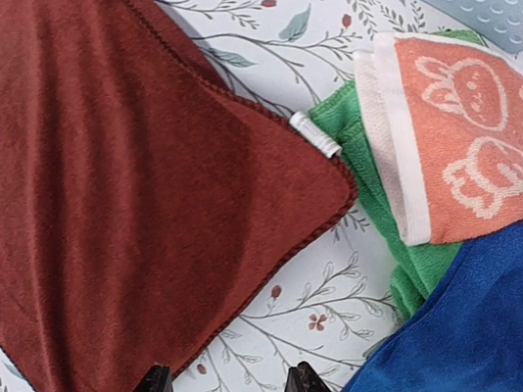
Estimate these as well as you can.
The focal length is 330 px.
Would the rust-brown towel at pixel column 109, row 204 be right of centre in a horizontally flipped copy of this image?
yes
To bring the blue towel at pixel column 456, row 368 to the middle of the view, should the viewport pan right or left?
right
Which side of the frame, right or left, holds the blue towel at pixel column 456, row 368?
right
